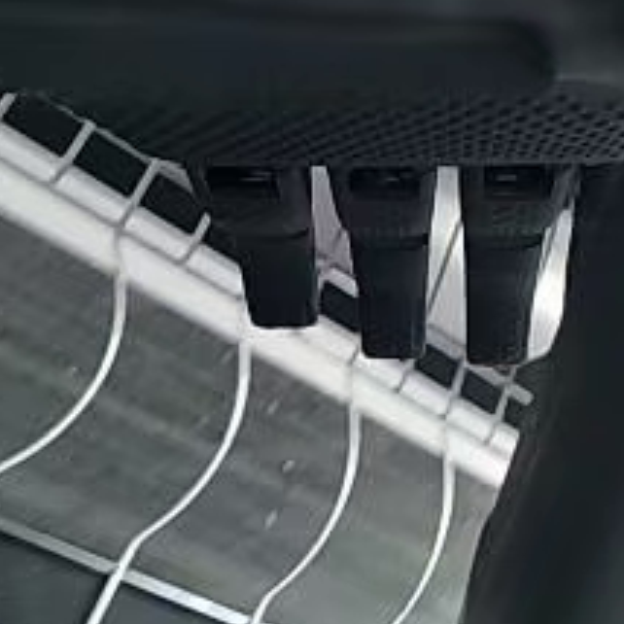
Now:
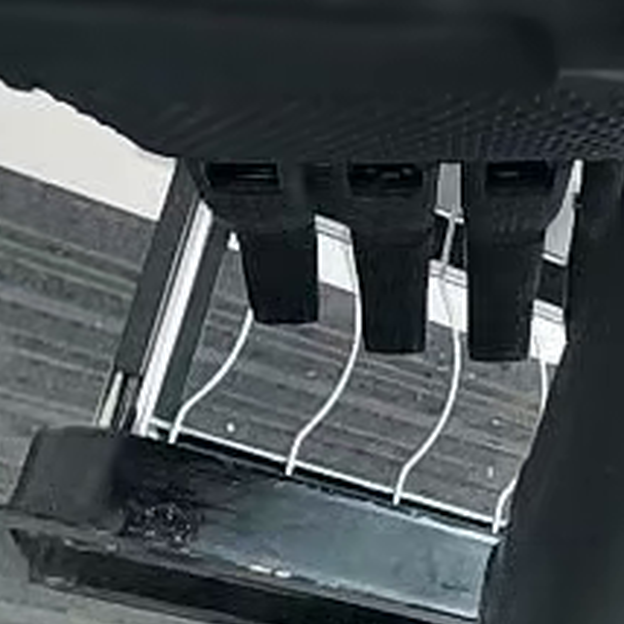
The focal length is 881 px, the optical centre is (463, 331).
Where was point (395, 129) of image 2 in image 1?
on the gripper
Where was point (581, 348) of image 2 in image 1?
on the gripper
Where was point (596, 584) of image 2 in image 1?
on the gripper
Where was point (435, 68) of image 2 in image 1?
on the gripper
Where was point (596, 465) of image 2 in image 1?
on the gripper
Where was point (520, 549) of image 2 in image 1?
on the gripper
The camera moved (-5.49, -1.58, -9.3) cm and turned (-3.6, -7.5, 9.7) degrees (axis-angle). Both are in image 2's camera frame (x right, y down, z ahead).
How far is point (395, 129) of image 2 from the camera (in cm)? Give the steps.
In image 1: it moves with the camera, so can't triangulate
Depth by eye ≈ 8.1 cm
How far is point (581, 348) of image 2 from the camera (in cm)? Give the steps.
In image 1: it moves with the camera, so can't triangulate
Depth by eye ≈ 6.9 cm
